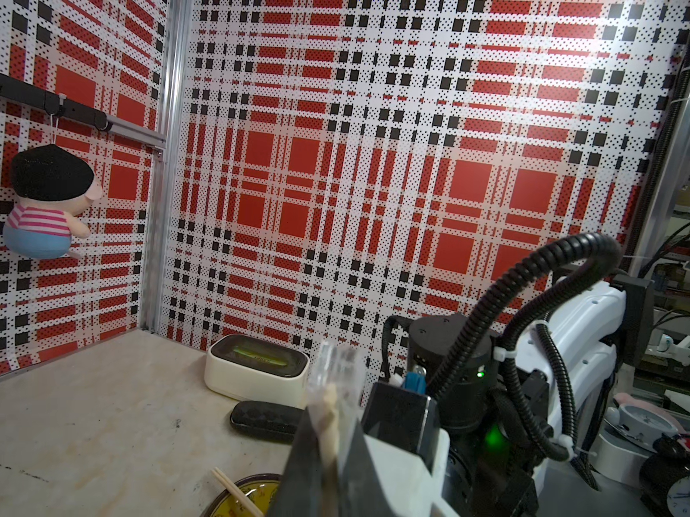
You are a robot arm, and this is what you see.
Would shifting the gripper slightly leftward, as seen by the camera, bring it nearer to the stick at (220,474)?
yes
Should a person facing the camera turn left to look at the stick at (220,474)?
no
